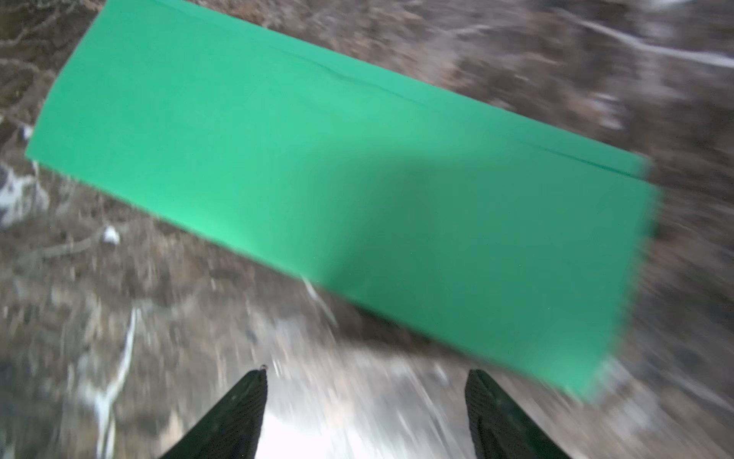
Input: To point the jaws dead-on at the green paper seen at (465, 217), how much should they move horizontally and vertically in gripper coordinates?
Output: 5.2 centimeters right, 3.7 centimeters up.
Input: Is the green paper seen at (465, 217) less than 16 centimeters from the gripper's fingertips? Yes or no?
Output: Yes.
